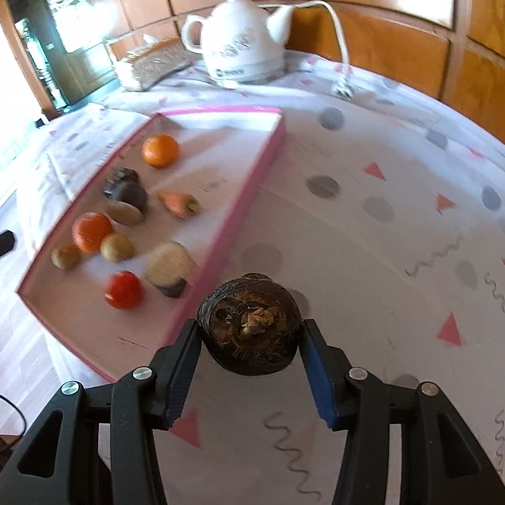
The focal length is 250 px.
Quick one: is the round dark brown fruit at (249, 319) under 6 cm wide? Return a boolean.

True

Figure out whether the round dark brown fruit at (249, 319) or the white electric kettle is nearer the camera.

The closer one is the round dark brown fruit.

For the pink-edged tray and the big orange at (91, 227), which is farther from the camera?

The pink-edged tray is farther.

